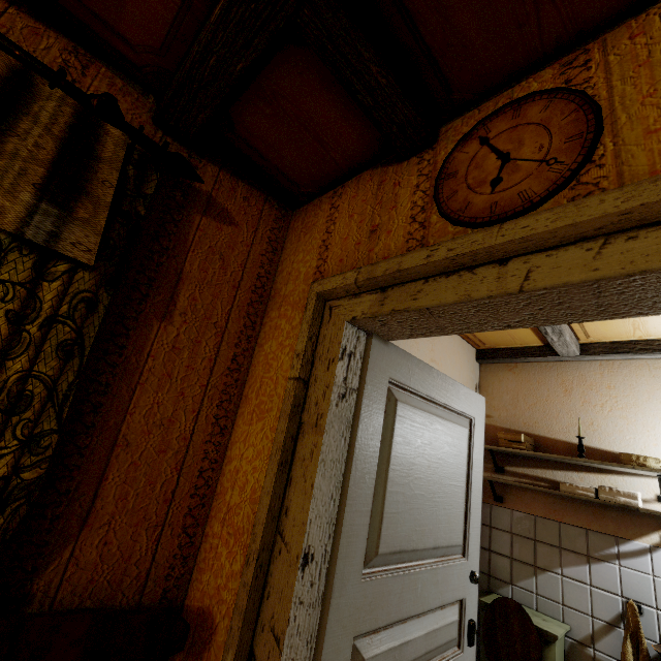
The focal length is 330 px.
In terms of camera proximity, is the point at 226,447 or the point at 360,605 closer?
the point at 360,605

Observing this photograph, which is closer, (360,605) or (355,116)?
(360,605)

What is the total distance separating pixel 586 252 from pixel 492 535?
3066 millimetres

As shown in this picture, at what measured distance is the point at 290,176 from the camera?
169 centimetres

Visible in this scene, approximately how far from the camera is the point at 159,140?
4.62ft

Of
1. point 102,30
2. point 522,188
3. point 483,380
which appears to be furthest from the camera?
point 483,380

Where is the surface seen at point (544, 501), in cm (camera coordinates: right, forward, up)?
(178, 275, -142)

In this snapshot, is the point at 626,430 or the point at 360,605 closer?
the point at 360,605

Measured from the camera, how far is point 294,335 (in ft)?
4.71

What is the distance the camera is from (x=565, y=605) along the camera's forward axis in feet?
8.02

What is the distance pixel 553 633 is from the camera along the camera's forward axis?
2.21 metres

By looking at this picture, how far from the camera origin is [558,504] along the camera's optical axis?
8.80 ft

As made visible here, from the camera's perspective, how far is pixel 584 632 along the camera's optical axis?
2.33m

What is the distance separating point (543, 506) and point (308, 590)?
263 cm

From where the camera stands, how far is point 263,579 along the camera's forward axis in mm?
1041

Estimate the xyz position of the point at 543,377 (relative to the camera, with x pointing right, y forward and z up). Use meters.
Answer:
(1.99, 3.08, -0.44)

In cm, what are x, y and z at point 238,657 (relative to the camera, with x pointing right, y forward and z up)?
(-27, 97, -96)

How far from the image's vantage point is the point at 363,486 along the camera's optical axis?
115cm

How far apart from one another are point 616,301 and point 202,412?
144 centimetres

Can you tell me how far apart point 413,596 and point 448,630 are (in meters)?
0.36

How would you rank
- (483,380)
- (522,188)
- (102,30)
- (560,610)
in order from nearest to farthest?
1. (522,188)
2. (102,30)
3. (560,610)
4. (483,380)

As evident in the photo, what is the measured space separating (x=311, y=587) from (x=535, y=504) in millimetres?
2620

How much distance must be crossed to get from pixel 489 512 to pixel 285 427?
275 cm
